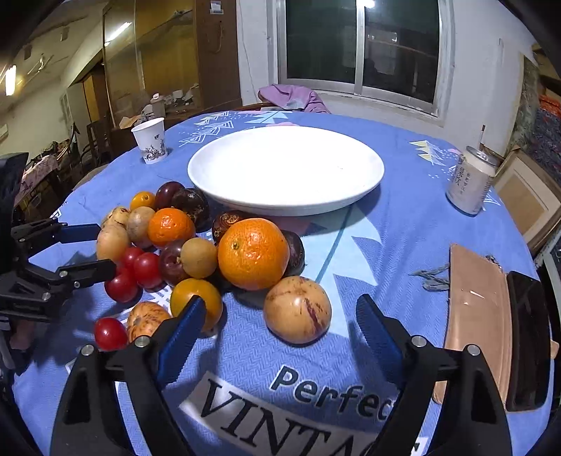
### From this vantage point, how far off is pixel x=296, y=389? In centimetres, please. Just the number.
11.0

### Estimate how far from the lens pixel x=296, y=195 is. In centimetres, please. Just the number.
24.3

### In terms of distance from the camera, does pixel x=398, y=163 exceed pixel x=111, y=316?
Yes.

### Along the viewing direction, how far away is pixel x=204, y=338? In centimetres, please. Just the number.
13.7

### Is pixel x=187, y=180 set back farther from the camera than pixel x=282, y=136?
No.

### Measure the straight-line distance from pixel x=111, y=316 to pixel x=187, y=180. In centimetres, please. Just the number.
22.3

